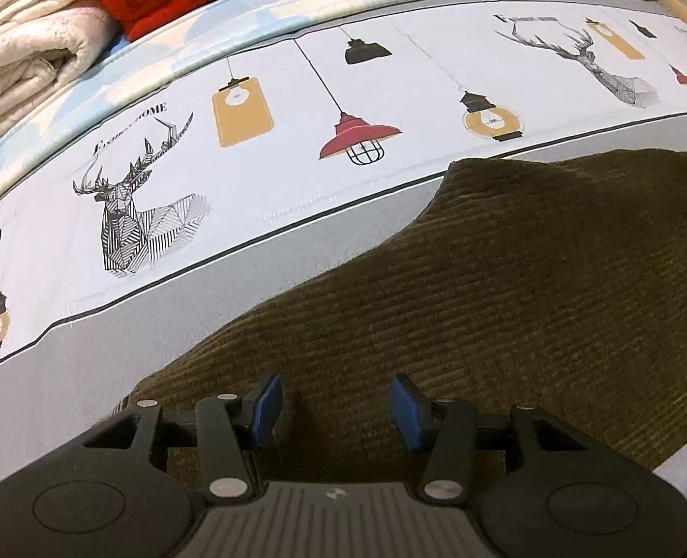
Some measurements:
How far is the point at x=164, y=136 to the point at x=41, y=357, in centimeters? about 28.1 centimeters
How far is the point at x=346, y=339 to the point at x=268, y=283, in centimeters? about 8.5 centimeters
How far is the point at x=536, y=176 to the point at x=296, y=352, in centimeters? about 21.0 centimeters
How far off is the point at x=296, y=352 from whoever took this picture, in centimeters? about 21.2 centimeters
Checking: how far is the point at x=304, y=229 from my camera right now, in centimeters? about 28.8 centimeters
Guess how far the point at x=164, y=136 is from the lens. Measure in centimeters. about 37.0 centimeters
